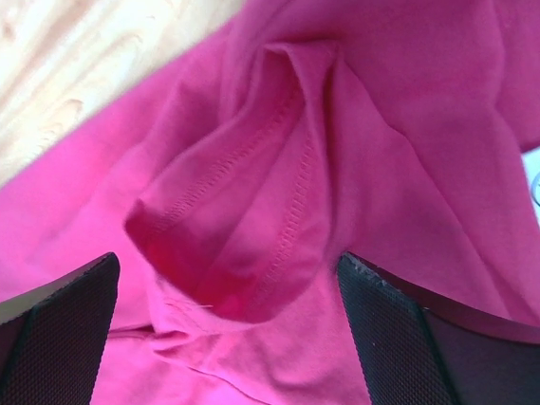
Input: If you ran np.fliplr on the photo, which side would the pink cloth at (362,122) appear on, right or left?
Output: left
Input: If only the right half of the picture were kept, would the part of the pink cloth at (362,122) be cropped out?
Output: no
